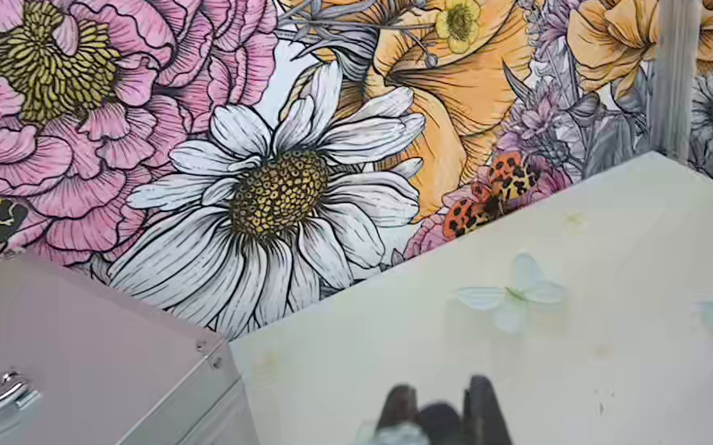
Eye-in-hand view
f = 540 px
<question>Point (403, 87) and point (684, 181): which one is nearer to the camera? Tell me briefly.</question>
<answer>Point (403, 87) is closer to the camera.</answer>
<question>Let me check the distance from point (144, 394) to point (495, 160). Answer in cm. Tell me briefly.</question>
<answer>About 46.2 cm.</answer>
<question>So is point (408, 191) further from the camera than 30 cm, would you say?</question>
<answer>Yes.</answer>
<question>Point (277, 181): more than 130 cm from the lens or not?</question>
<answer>No.</answer>
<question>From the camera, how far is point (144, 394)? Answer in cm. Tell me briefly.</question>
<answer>It's 35.2 cm away.</answer>
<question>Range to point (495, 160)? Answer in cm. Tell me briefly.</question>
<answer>Maybe 67.2 cm.</answer>
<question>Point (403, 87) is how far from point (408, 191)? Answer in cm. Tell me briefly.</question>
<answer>I'd say 12.1 cm.</answer>
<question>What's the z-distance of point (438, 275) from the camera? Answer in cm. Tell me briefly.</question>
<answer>It's 63.2 cm away.</answer>
